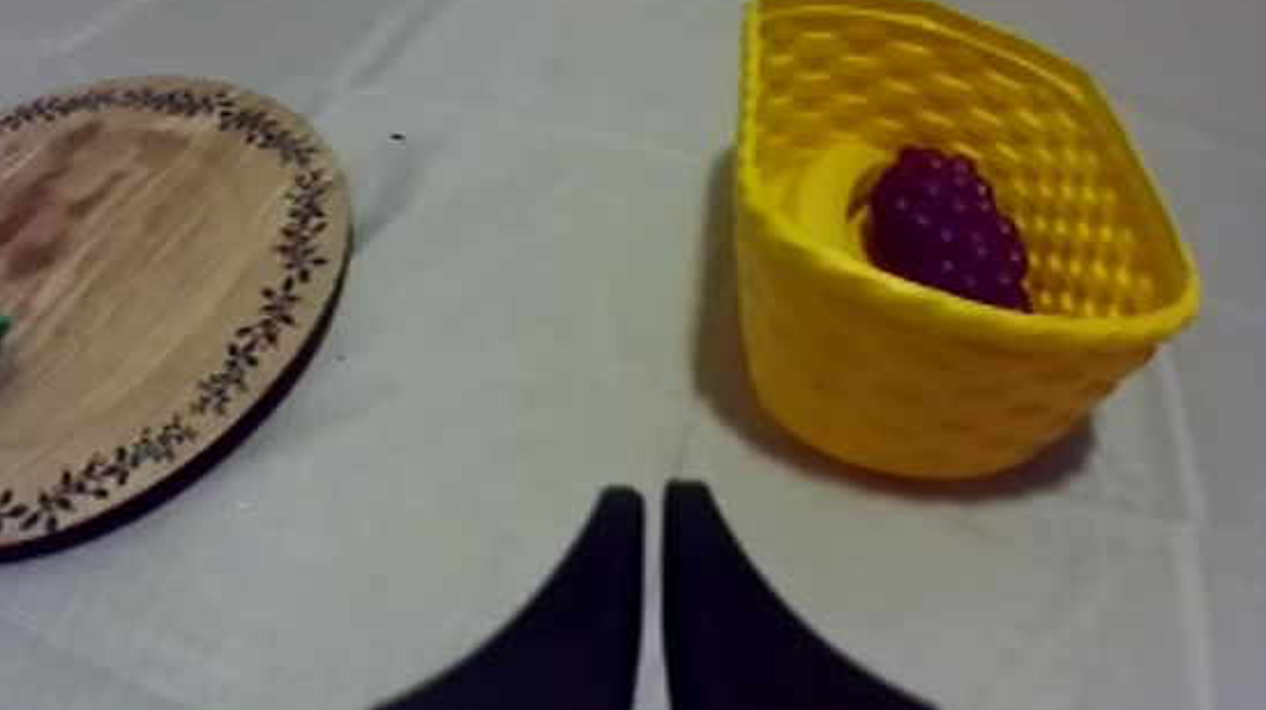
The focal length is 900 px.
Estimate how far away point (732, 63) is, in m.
0.55
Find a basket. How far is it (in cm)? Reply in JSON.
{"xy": [907, 381], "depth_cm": 28.8}
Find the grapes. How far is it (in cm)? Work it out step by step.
Pixel: (944, 222)
Edges: (871, 203), (1021, 241)
Size in the image = sqrt((1021 - 871)^2 + (241 - 203)^2) = 155 px
Real size: about 7.3 cm
Depth = focal length * real size / size in the image = 900 * 7.3 / 155 = 42.4 cm
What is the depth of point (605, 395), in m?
0.35
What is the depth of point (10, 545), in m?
0.24
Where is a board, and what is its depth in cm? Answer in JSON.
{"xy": [118, 266], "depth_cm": 34.4}
